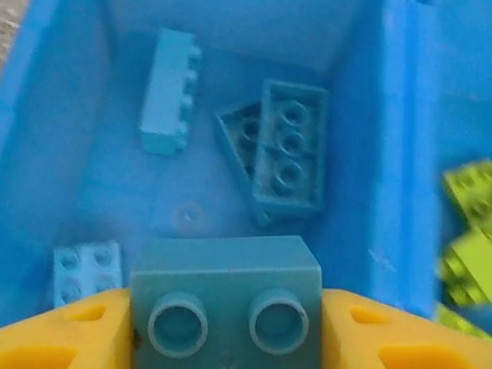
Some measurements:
> What size is the light blue brick at pixel (174, 74) along its longest edge? Use a full sentence.
The longest side of the light blue brick at pixel (174, 74) is approximately 6.9 cm.
> Find the true width of the light blue brick at pixel (174, 74). Use a full sentence.
From the image, the width of the light blue brick at pixel (174, 74) is estimated at 2.5 cm.
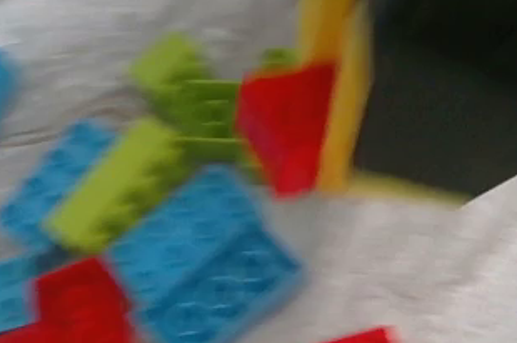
> What size is the green brick at pixel (147, 162) along its longest edge? Use a full sentence.
The longest side of the green brick at pixel (147, 162) is approximately 6.6 cm.
> Find the true width of the green brick at pixel (147, 162). Use a full sentence.
From the image, the width of the green brick at pixel (147, 162) is estimated at 3.0 cm.
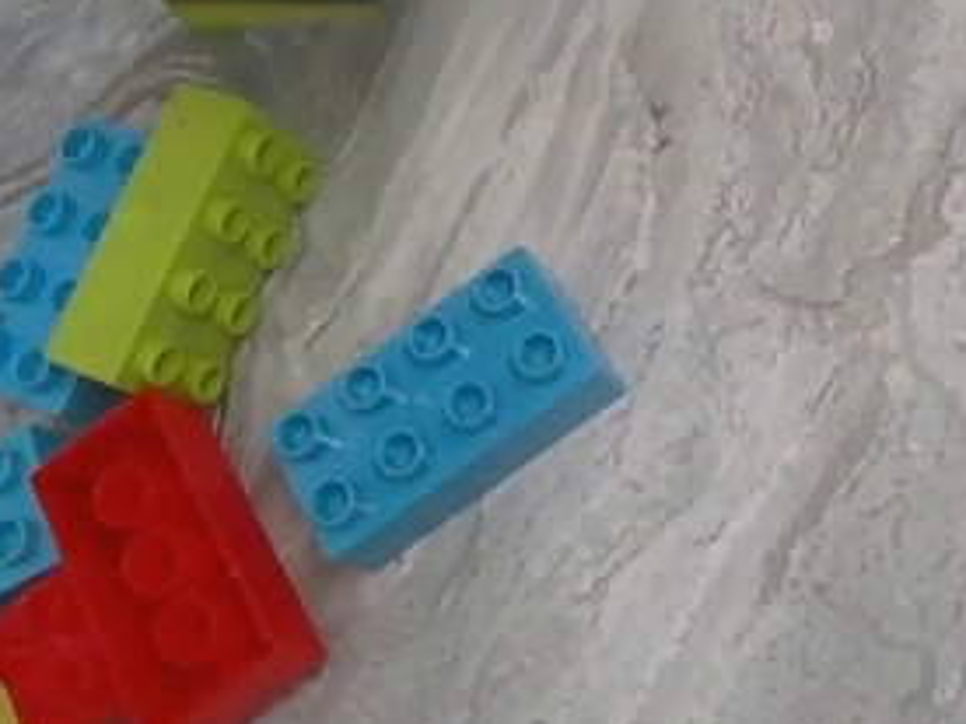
> What size is the red lego at pixel (194, 606) along its longest edge? Use a full sentence.
The longest side of the red lego at pixel (194, 606) is approximately 6.8 cm.
> Find the true width of the red lego at pixel (194, 606). Use a full sentence.
From the image, the width of the red lego at pixel (194, 606) is estimated at 3.6 cm.
